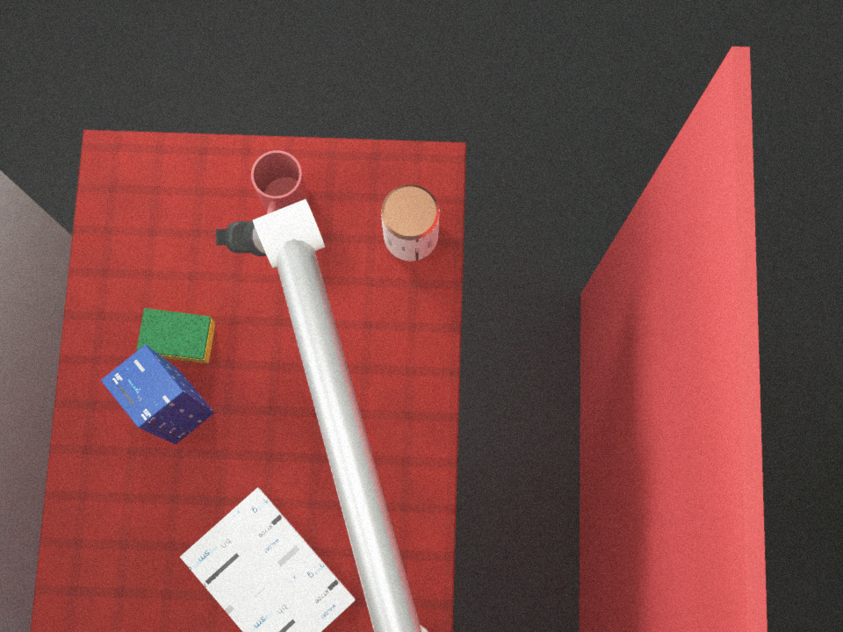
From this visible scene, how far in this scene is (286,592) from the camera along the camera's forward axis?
139.1 centimetres

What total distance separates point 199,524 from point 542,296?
1184mm

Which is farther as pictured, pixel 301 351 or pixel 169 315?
pixel 169 315

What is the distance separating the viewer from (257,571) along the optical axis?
1.396m

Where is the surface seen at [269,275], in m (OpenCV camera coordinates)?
(-0.206, -0.055, 1.496)

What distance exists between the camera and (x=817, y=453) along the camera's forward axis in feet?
7.721

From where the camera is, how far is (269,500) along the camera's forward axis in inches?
55.75

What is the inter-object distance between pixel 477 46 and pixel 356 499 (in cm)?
169.8

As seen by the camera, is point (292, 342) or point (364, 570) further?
point (292, 342)

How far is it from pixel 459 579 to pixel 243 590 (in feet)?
3.205

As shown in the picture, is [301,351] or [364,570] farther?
[301,351]

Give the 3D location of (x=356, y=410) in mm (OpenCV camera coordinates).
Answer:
(-65, 94, 1105)

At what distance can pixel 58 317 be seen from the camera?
205.3 cm

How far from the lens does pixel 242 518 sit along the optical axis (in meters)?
1.410

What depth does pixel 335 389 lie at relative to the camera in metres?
1.103

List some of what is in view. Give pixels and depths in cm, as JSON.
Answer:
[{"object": "can", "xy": [410, 222], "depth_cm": 139.7}, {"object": "book", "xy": [266, 571], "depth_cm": 139.6}]

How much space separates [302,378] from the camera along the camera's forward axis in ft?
4.809

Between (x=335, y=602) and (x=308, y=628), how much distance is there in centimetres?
4.5
